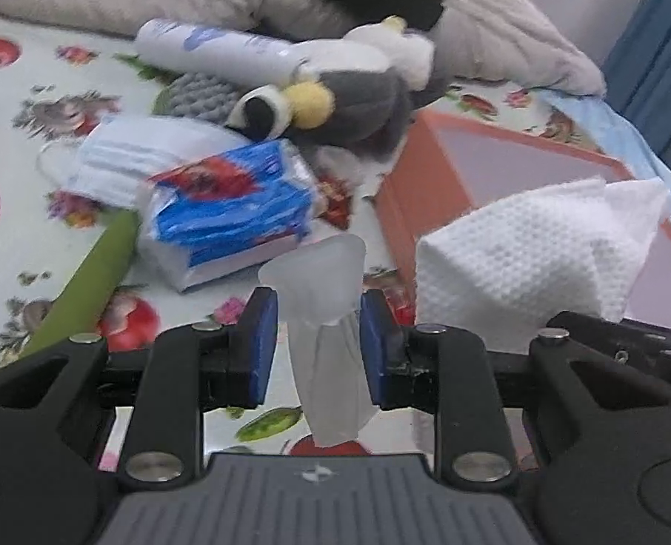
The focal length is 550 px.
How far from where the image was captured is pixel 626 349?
0.557 ft

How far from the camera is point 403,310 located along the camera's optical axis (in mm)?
510

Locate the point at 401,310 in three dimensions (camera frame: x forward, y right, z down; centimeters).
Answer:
(50.9, 6.1, 3.6)

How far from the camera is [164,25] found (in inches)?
23.49

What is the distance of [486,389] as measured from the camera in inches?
3.31

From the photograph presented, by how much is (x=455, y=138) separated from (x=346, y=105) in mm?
121

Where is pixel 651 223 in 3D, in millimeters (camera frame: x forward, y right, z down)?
(229, 148, -17)

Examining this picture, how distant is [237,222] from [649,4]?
2667mm

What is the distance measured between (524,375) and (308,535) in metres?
0.057

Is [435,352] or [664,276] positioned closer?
[435,352]

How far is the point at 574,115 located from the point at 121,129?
3.042 feet

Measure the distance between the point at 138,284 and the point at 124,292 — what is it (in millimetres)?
15

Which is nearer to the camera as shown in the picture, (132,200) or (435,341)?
(435,341)

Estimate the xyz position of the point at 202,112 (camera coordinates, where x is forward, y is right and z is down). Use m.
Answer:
(0.539, -0.136, -0.160)

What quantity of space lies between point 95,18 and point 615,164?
710 mm

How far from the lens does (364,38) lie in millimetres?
675

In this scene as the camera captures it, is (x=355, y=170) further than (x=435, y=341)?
Yes

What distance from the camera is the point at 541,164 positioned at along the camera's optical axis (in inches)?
24.29

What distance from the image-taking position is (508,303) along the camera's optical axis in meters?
0.206

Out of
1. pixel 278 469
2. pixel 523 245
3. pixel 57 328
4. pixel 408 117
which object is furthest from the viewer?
pixel 408 117

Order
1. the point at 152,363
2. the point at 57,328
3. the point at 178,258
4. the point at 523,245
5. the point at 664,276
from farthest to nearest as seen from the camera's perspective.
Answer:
the point at 664,276 → the point at 178,258 → the point at 57,328 → the point at 523,245 → the point at 152,363

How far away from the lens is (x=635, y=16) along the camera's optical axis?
2229mm

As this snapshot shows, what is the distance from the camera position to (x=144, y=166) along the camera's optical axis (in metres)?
0.444
